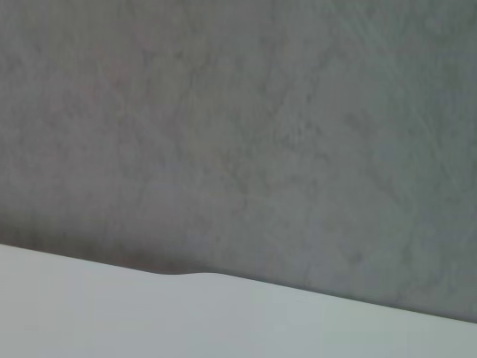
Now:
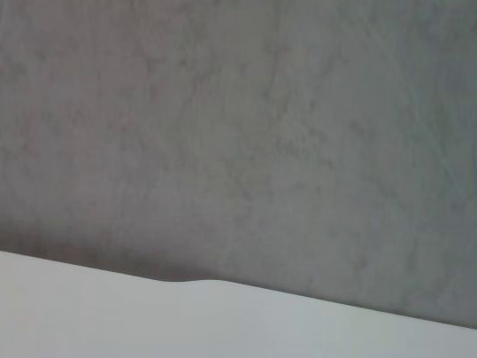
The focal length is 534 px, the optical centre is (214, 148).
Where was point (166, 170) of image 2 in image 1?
[163, 163]
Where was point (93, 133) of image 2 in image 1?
[89, 126]
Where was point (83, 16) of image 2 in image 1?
[80, 9]
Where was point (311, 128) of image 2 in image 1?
[308, 121]
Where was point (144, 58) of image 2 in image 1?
[141, 52]
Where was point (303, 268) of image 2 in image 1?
[299, 261]
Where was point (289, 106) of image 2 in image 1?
[286, 100]
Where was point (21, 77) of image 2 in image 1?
[18, 70]
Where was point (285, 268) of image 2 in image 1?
[281, 262]
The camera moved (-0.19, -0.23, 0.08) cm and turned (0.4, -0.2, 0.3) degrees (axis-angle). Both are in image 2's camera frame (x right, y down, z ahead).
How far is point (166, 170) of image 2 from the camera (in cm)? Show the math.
Same point in image 1: (163, 163)
Lens distortion: small
With the camera's turn undone = (163, 163) rotated by (-0.4, 0.2, -0.3) degrees = (165, 167)
Shift in y = 167 - 170 = -3 px, too small to triangulate
Estimated depth ≈ 52.9 cm
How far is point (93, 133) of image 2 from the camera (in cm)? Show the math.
Same point in image 1: (89, 126)
Lens distortion: small
With the camera's turn undone = (89, 126) rotated by (-0.4, 0.2, -0.3) degrees = (91, 130)
Shift in y = 130 - 133 = -3 px, too small to triangulate
Estimated depth ≈ 53.4 cm
